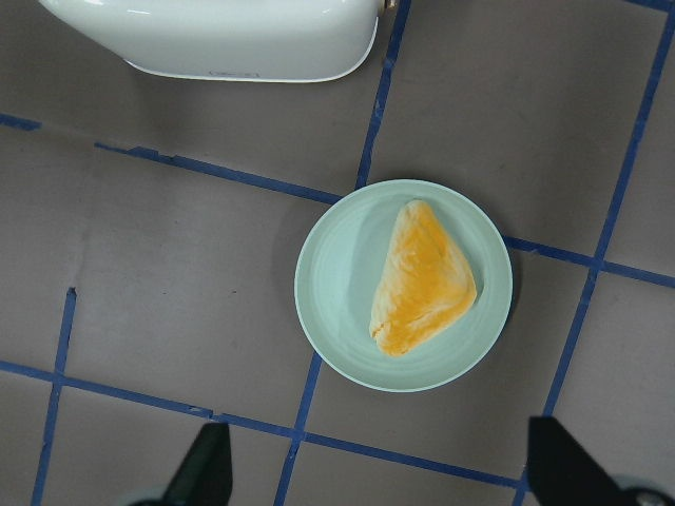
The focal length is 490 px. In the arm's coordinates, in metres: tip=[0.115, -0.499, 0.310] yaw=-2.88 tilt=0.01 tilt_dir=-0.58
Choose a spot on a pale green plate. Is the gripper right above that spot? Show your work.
Pale green plate: pixel (339, 285)
Going straight down, the gripper lands at: (356, 287)
Offset right in the picture ≈ -0.017 m
Offset up in the picture ≈ 0.002 m
Picture right, in the arm's axes = (cos(yaw), sin(yaw)) = (cos(-2.88), sin(-2.88)) = (-0.966, -0.259)
Picture up, in the arm's axes = (-sin(yaw), cos(yaw)) = (0.259, -0.966)
Move = offset right * picture right + offset up * picture up = -0.017 * (-0.966, -0.259) + 0.002 * (0.259, -0.966) = (0.017, 0.002) m
Target = tip + move = (0.115, -0.499) + (0.017, 0.002) = (0.132, -0.497) m
Length of the move = sqrt(0.017^2 + 0.002^2) = 0.017 m
Lined up (within 0.02 m)? 0.017 < 0.02, so yes
